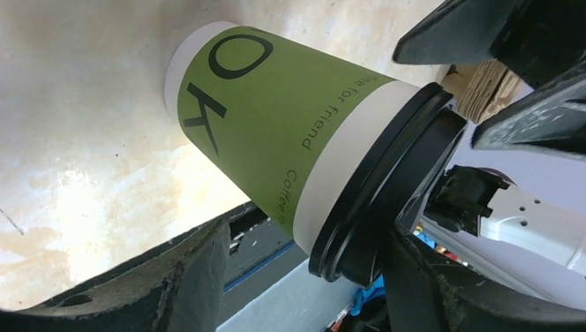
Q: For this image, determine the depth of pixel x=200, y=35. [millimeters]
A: 175 millimeters
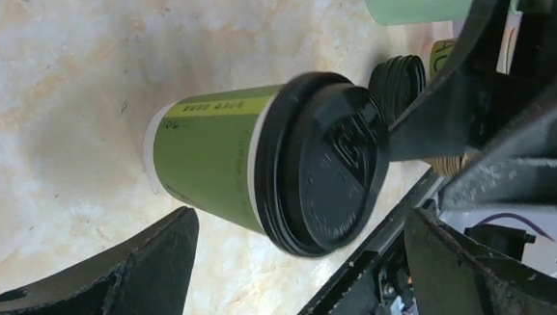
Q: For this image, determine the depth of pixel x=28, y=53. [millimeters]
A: 196 millimeters
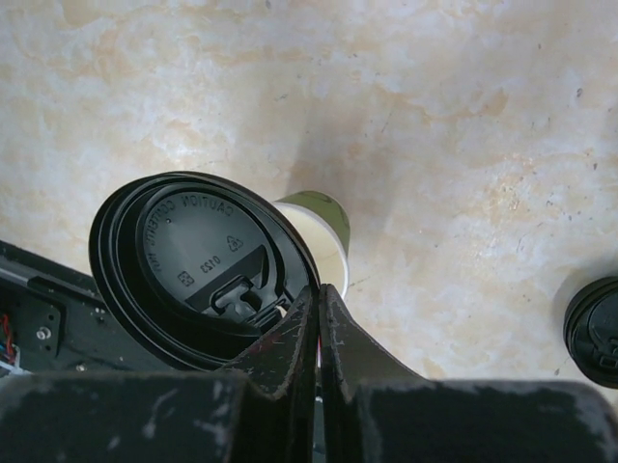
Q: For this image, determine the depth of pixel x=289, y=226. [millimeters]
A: 140 millimeters
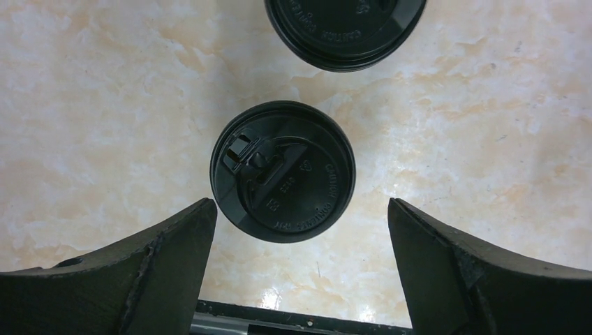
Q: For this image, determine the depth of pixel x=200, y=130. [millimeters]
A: 287 millimeters
